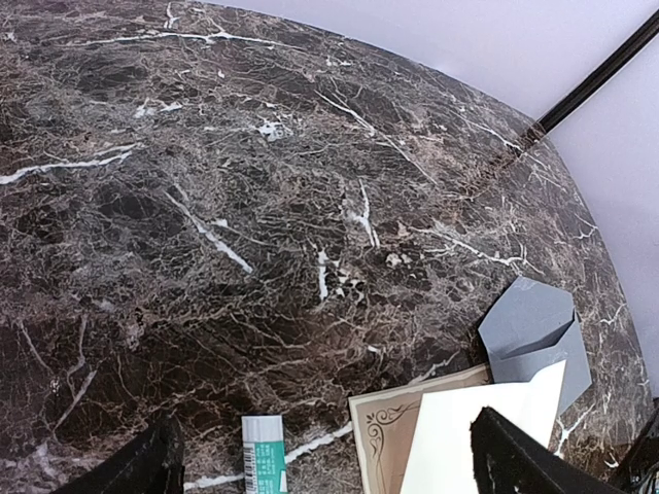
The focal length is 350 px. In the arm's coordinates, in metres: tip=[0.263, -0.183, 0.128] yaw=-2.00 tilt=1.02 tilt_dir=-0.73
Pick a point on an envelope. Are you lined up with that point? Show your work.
Envelope: pixel (529, 329)
Where the gripper would land if lowered vertically: (249, 434)
Gap right in the picture ≈ 0.297 m
Gap up in the picture ≈ 0.090 m
Picture right, in the arm's axes = (cos(yaw), sin(yaw)) = (cos(-2.00), sin(-2.00)) = (-0.416, -0.909)
Picture up, in the arm's axes = (-sin(yaw), cos(yaw)) = (0.909, -0.416)
Move = gap right * picture right + gap up * picture up = 0.297 * (-0.416, -0.909) + 0.090 * (0.909, -0.416) = (-0.042, -0.307) m
Goal = tip + move = (0.263, -0.183) + (-0.042, -0.307) = (0.221, -0.490) m
Length of the move = sqrt((-0.042)^2 + (-0.307)^2) = 0.310 m
Lined up (within 0.02 m)? 0.310 >= 0.02, so no
